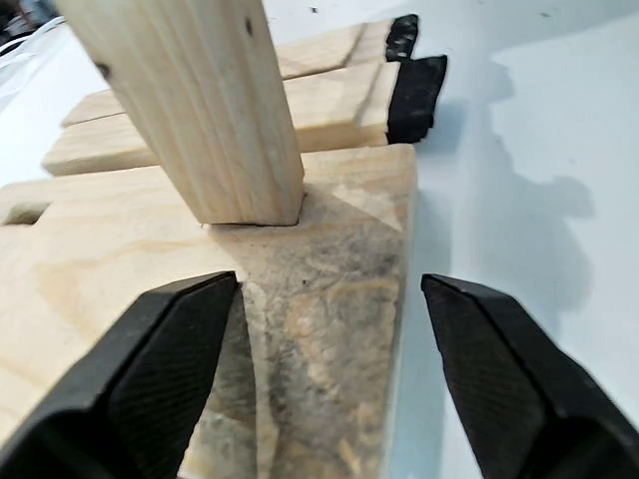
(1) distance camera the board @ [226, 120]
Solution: 0.082 meters.
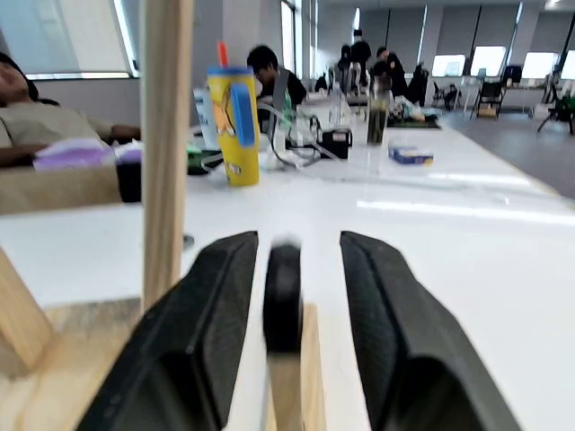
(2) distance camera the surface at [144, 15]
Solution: 0.129 meters.
